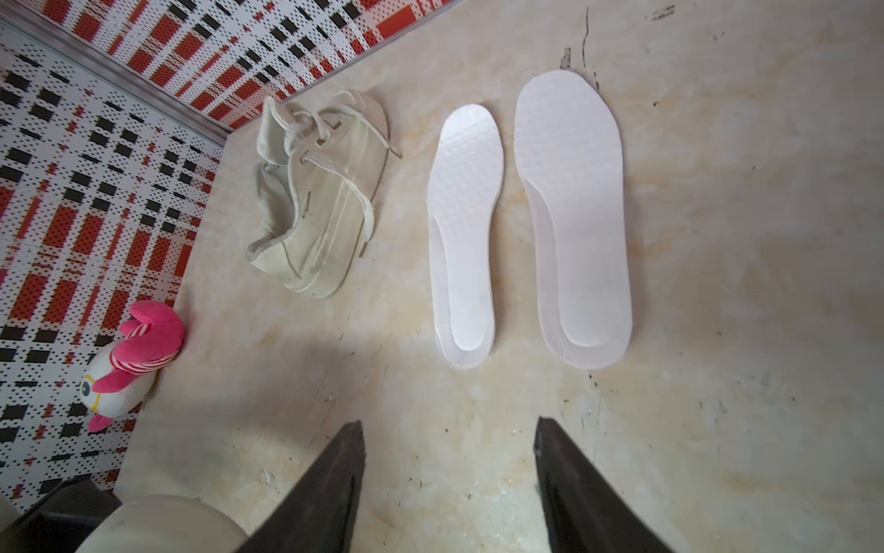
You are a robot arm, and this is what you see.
[INFO] end effector approach offset of the white insole at (569, 150): 211 millimeters
[INFO] shift to point the gripper at the white insole at (569, 150): 101 millimeters right / 57 millimeters up
